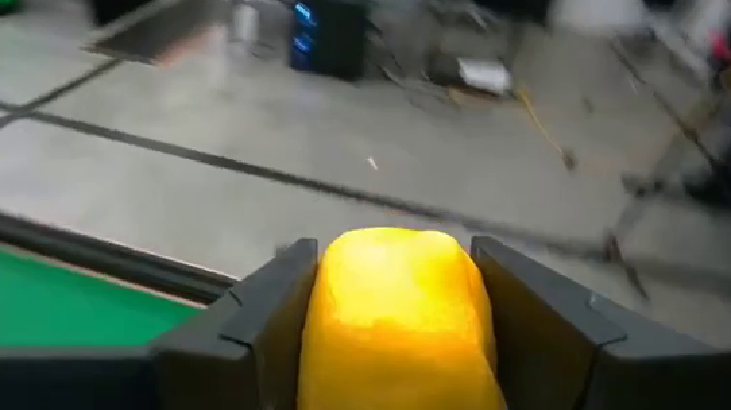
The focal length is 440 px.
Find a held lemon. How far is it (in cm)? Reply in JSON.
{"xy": [393, 321], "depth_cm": 7.9}
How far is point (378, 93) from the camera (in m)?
2.585
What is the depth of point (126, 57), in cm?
260.2
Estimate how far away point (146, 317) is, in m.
0.357
